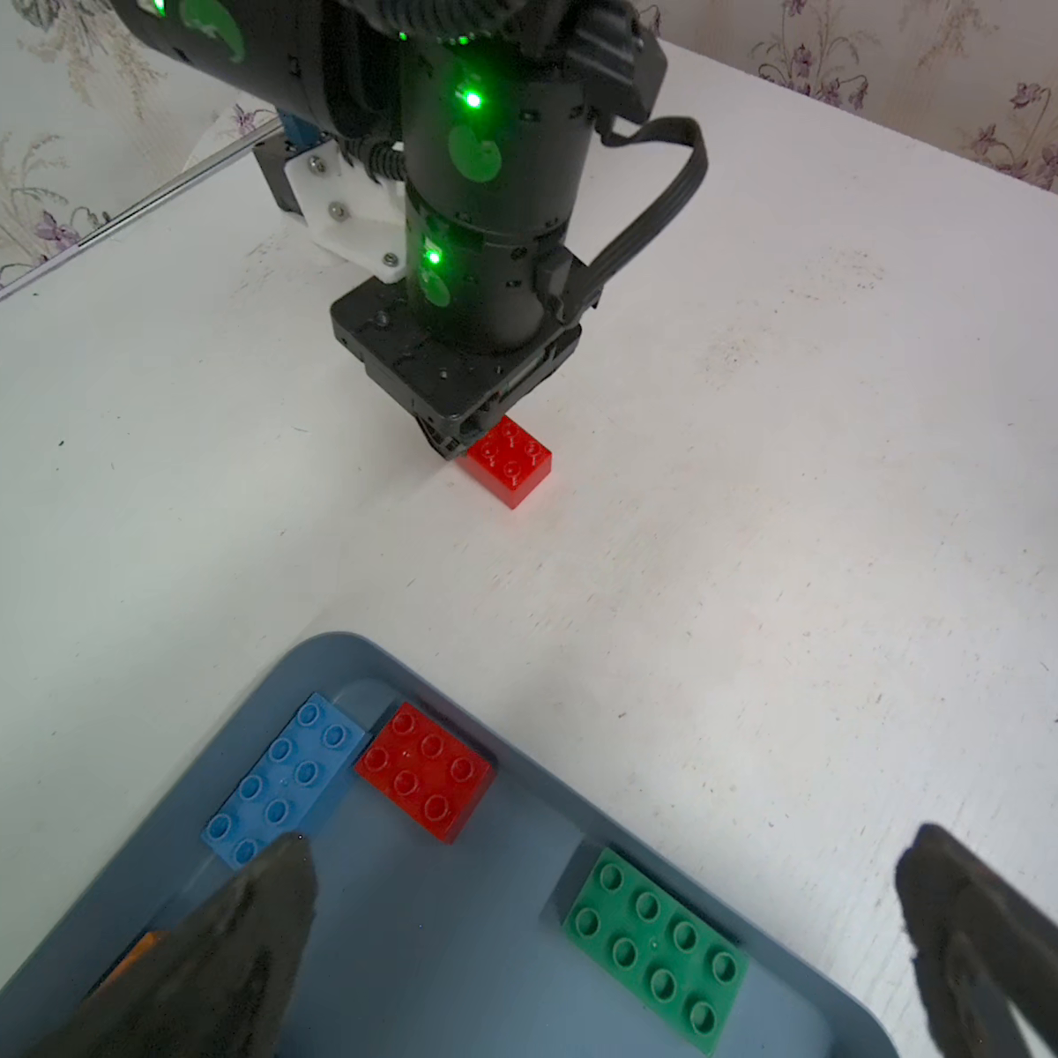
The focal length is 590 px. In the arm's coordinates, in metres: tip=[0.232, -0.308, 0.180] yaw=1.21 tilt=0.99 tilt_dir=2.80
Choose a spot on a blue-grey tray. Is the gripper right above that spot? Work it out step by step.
Blue-grey tray: at (418, 961)
Going straight down, the gripper lands at: (621, 873)
Gap right in the image ≈ -0.081 m
Gap up in the image ≈ -0.028 m
Image right, in the arm's axes = (cos(yaw), sin(yaw)) = (cos(1.21), sin(1.21)) = (0.353, 0.936)
Image up, in the arm's axes = (-sin(yaw), cos(yaw)) = (-0.936, 0.353)
Move = gap right × image right + gap up × image up = -0.081 × (0.353, 0.936) + (-0.028) × (-0.936, 0.353) = (-0.002, -0.086) m
Target = tip + move = (0.232, -0.308) + (-0.002, -0.086) = (0.230, -0.394) m
Distance to move = √((-0.002)² + (-0.086)²) = 0.086 m
Lined up (within 0.02 m)? 0.086 ≥ 0.02, so no
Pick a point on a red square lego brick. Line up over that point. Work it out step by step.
Red square lego brick: at (507, 461)
Going straight down, the gripper lands at: (621, 873)
Gap right in the image ≈ -0.059 m
Gap up in the image ≈ 0.180 m
Image right, in the arm's axes = (cos(yaw), sin(yaw)) = (cos(1.21), sin(1.21)) = (0.353, 0.936)
Image up, in the arm's axes = (-sin(yaw), cos(yaw)) = (-0.936, 0.353)
Move = gap right × image right + gap up × image up = -0.059 × (0.353, 0.936) + 0.180 × (-0.936, 0.353) = (-0.189, 0.008) m
Target = tip + move = (0.232, -0.308) + (-0.189, 0.008) = (0.043, -0.300) m
Distance to move = √((-0.189)² + 0.008²) = 0.189 m
Already lined up (within 0.02 m)? 0.189 ≥ 0.02, so no
